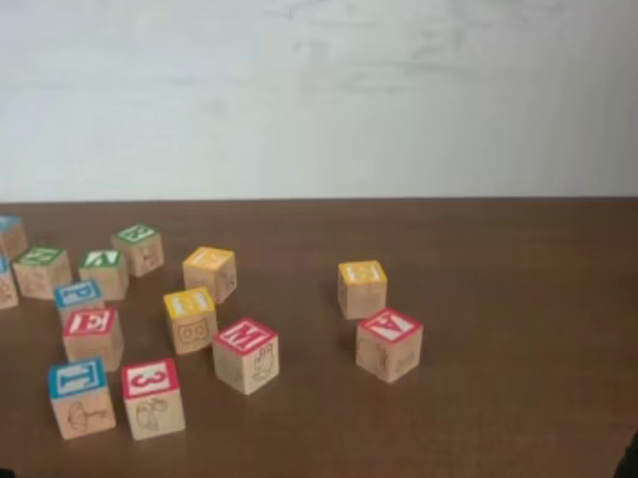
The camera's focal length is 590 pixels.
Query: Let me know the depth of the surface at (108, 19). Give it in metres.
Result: I'd say 0.544m.
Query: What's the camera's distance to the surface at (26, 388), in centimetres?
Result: The depth is 36.0cm.
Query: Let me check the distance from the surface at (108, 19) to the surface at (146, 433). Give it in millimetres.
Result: Roughly 396mm.
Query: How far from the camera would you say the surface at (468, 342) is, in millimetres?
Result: I'd say 408mm.
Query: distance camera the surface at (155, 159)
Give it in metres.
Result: Close to 0.608m.
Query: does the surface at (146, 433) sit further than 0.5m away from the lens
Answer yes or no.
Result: no
